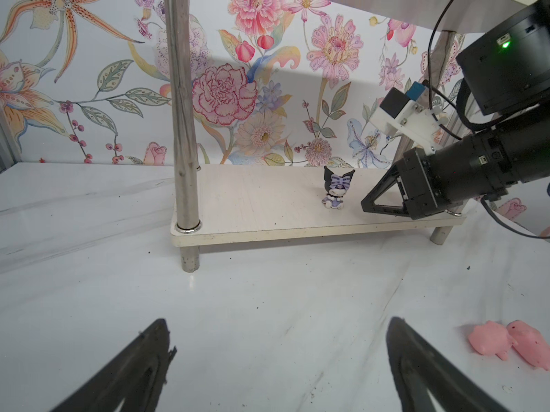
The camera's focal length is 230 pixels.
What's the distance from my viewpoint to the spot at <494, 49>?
18.1 centimeters

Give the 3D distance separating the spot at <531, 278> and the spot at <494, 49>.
43.4 centimeters

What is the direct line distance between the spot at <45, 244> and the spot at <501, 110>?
53.3 centimeters

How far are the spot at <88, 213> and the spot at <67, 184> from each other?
11.1 centimeters

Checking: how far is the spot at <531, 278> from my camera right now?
40.9 centimeters

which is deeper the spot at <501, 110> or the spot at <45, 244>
the spot at <45, 244>

